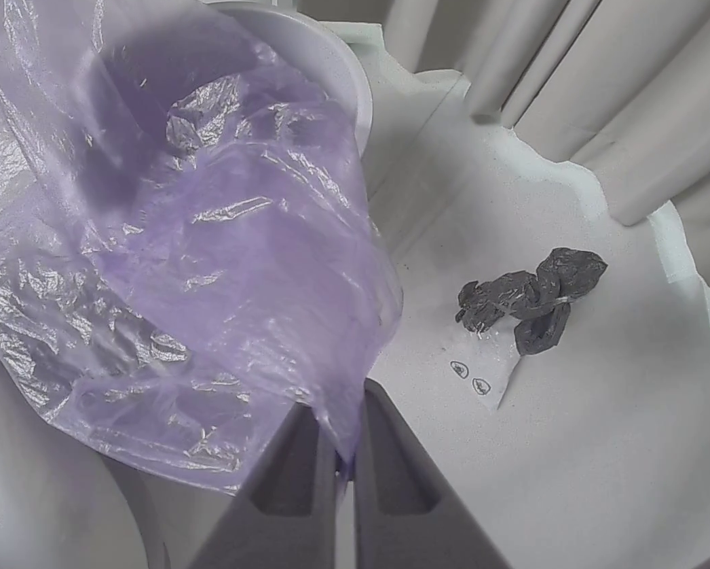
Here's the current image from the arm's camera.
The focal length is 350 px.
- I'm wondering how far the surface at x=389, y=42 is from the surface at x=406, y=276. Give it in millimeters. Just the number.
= 380
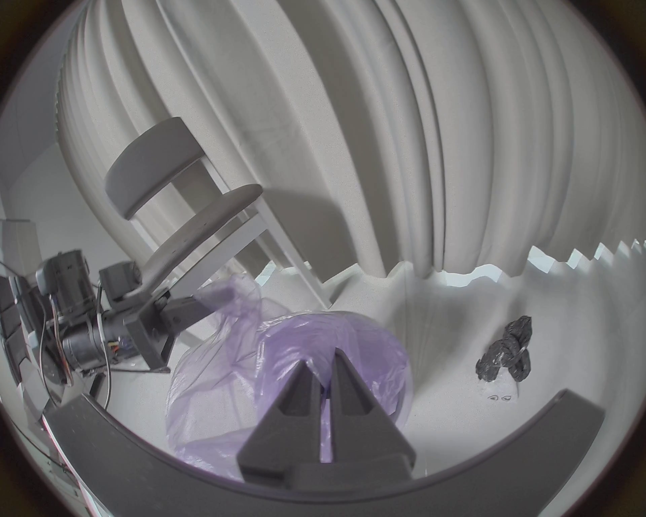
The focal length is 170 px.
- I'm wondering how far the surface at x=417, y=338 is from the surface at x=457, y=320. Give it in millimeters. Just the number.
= 121
